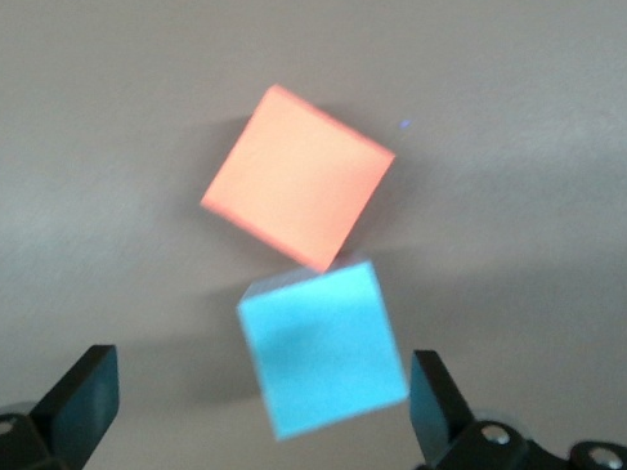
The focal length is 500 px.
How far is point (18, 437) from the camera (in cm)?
10.2
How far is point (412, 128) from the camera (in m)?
0.276
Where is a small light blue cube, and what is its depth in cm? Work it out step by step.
Location: (323, 345)
Edges: (254, 366), (390, 323)
Span in pixels = √((390 - 254)² + (366 - 323)²) = 143 px
Actual span ≈ 6.2 cm
Depth = focal length · actual span / span in pixels = 500 · 6.2 / 143 = 21.7 cm
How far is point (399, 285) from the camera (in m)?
0.273
